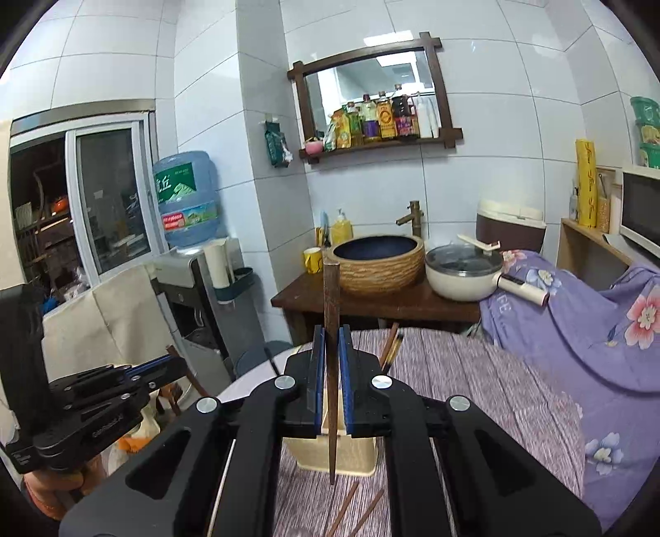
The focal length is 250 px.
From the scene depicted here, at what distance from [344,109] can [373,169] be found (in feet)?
1.037

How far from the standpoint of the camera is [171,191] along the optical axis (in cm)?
80.9

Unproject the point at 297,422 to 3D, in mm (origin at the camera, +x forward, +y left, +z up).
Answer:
(63, 9, -45)

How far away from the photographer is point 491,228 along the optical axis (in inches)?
30.70

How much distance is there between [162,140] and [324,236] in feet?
3.269

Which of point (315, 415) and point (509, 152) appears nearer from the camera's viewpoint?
point (315, 415)

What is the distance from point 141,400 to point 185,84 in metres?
1.415

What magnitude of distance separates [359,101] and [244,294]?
40.55 inches

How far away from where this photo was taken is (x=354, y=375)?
0.082 meters

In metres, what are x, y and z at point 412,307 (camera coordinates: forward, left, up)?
(0.782, -0.267, -0.132)

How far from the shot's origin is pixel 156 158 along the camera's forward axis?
94.2cm

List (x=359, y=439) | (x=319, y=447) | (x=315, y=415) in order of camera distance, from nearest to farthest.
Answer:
1. (x=315, y=415)
2. (x=359, y=439)
3. (x=319, y=447)

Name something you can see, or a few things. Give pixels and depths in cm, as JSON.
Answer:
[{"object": "purple striped cloth", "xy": [474, 393], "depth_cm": 40.9}, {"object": "cream utensil holder", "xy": [342, 455], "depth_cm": 28.2}]

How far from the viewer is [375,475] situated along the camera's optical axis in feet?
0.981

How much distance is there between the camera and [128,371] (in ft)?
0.441

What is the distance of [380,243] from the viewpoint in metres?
1.107

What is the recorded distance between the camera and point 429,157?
0.988 metres

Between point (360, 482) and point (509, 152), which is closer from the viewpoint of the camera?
point (360, 482)
